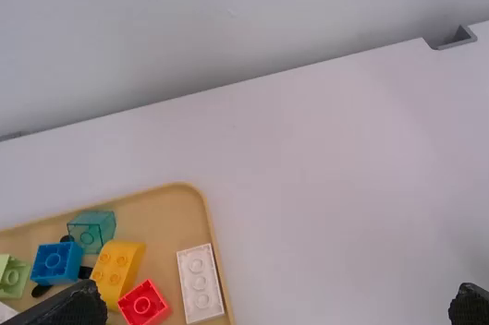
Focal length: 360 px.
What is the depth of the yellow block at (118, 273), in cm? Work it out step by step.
True size ≈ 3.7 cm
Opposite edges: (94, 266), (134, 279)
Size in pixels = √((134 - 94)² + (279 - 266)²) = 42 px
Distance from the camera = focal length · true size / size in pixels = 360 · 3.7 / 42 = 31.7 cm
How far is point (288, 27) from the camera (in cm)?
44.3
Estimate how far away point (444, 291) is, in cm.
31.4
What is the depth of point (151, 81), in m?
0.450
